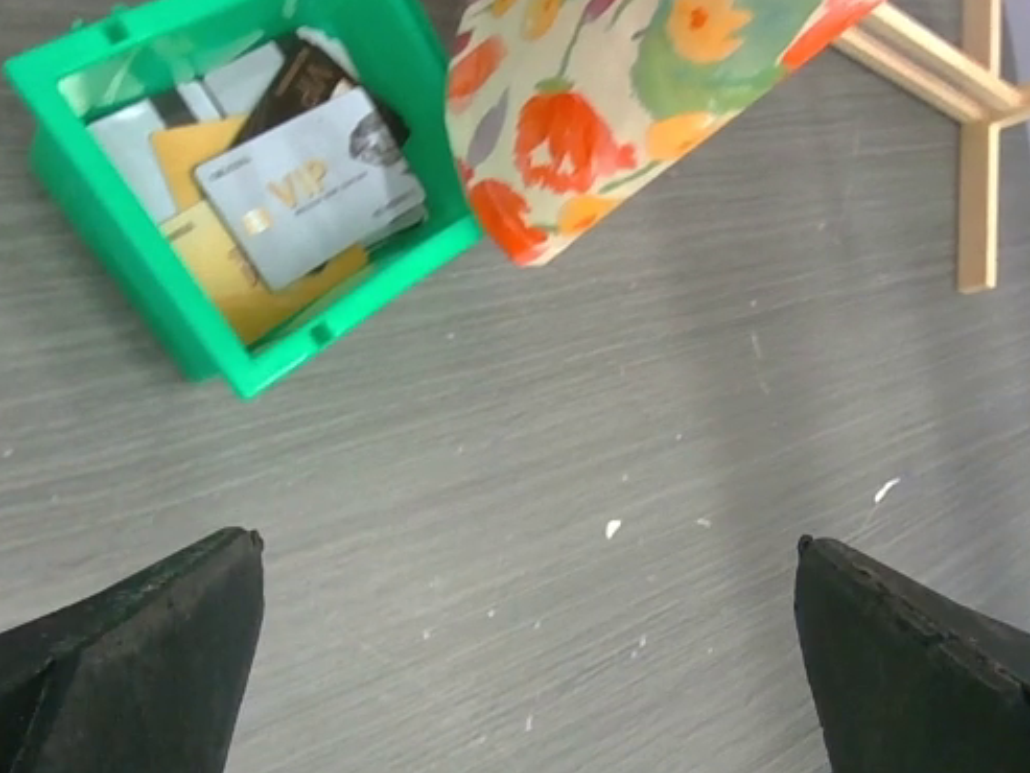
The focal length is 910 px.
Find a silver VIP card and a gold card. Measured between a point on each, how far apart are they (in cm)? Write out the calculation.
Silver VIP card: pixel (310, 189), depth ~ 36.4 cm
Gold card: pixel (255, 308), depth ~ 35.1 cm
Gap in the image plane ~ 5.3 cm
Depth gap = 36.4 - 35.1 = 1.3 cm
Total distance = sqrt(gap in the image plane**2 + depth gap**2) = sqrt(5.3**2 + 1.3**2) = 5.5 cm
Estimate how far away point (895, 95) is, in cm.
63.9
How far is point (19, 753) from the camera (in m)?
0.08
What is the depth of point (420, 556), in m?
0.41
